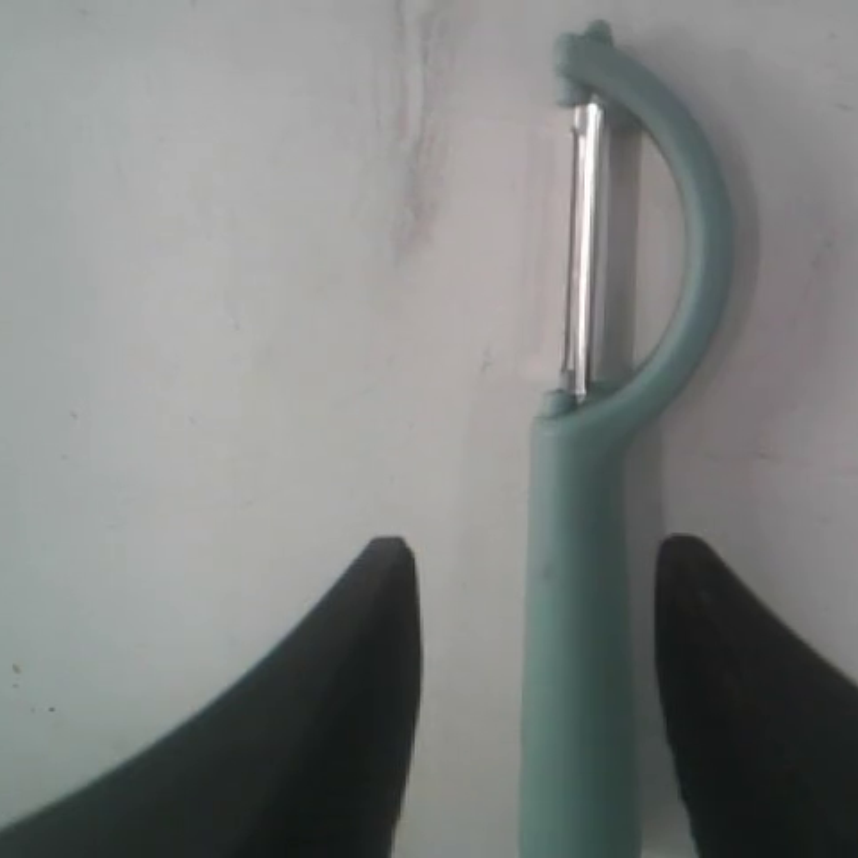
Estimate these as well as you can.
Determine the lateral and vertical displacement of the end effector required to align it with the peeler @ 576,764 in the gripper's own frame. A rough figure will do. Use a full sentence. The in-plane displacement from the gripper axis to the peeler @ 576,764 amounts to 1 centimeter to the right and 5 centimeters down.
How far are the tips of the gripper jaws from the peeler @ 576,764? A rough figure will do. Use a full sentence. The peeler @ 576,764 sits 6 centimeters from the gripper's fingertips.
